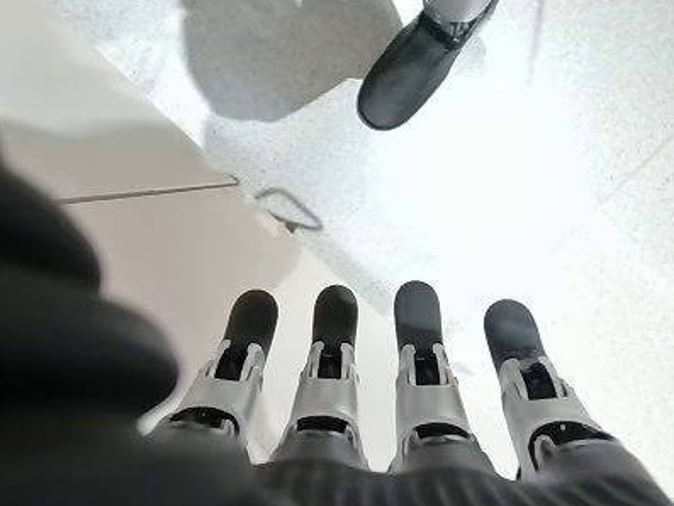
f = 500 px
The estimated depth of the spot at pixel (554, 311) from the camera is 0.572 m.
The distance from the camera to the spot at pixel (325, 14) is 0.546 m.
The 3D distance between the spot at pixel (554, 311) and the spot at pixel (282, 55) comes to 0.407 m.
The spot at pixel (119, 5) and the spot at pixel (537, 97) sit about 0.441 m from each other.
